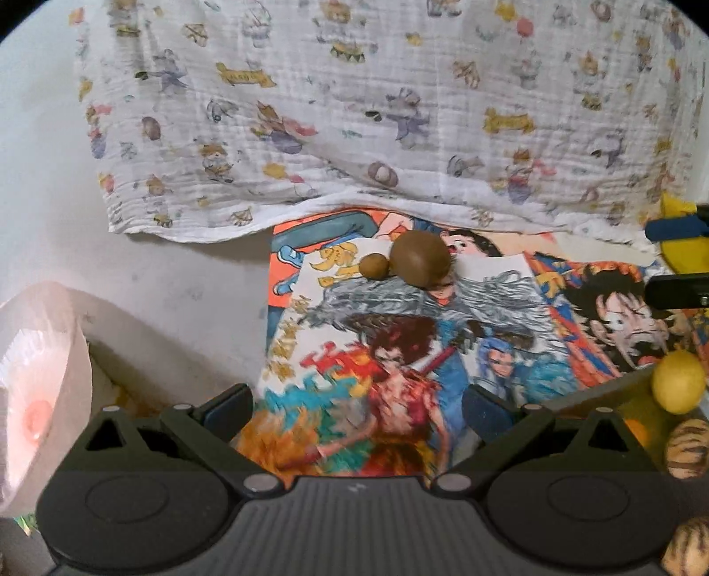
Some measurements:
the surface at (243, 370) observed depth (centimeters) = 66.5
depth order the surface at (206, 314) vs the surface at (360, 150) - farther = surface at (206, 314)
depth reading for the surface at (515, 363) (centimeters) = 24.8
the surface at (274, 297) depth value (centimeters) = 30.7
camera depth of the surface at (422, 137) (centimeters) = 34.0
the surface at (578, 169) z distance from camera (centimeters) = 35.0
